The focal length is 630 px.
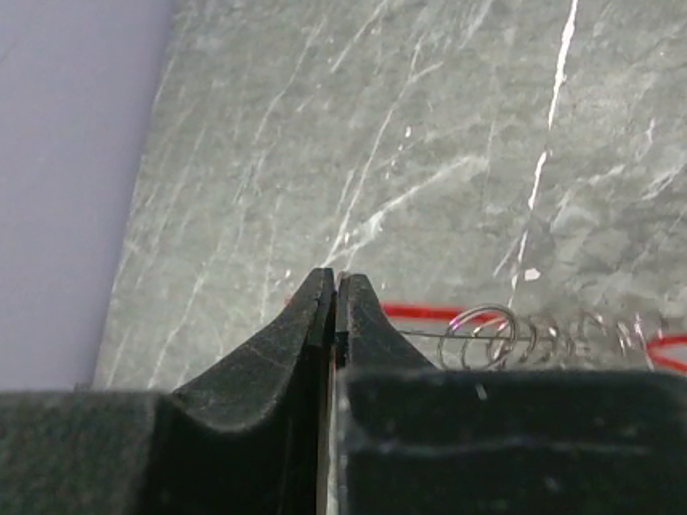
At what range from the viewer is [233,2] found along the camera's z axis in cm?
59.0

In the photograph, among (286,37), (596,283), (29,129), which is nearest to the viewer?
(596,283)

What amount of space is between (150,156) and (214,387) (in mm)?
645

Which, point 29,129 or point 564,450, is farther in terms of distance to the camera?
point 29,129

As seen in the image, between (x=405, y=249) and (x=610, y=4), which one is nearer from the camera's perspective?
(x=610, y=4)

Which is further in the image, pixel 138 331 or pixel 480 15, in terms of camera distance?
pixel 138 331

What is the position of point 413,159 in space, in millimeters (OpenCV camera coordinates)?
(44, -61, 389)

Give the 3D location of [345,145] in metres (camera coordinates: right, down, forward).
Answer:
(0.002, -0.079, 0.441)

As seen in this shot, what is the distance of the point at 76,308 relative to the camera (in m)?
0.713

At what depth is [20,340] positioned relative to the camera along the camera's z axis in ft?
2.240

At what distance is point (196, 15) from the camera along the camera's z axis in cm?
64.9

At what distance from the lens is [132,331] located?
0.663m

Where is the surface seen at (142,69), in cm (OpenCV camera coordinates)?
(-22.9, -21.3, 70.9)

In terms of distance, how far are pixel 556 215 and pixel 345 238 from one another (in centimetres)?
15.7

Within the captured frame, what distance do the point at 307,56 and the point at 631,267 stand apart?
1.008 feet

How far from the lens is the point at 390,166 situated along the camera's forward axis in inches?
15.90

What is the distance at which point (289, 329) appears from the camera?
107 mm

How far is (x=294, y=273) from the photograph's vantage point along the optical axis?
0.467 metres

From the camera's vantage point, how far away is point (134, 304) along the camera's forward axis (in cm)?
66.8

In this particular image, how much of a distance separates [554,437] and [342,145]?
0.419 meters

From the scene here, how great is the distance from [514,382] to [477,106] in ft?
1.118

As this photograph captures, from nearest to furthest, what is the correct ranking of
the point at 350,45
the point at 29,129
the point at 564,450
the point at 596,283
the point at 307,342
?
the point at 564,450 → the point at 307,342 → the point at 596,283 → the point at 350,45 → the point at 29,129

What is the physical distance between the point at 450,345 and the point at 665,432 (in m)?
0.326
